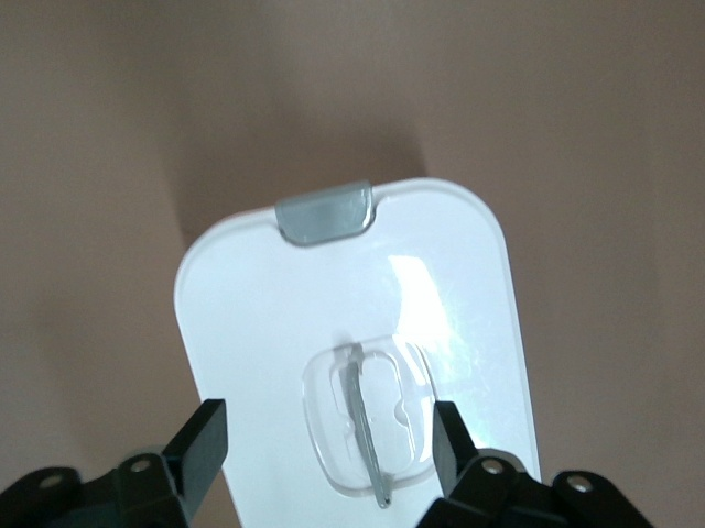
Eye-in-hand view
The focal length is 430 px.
depth reading for the lid located at x=263, y=308 (centimeters): 29.7
finger-to-handle located at x=364, y=429 gap (centimeters): 16.5
the lid located at x=263, y=308 lateral displacement from the fingertips (centimeters; count right as positive): -5.4
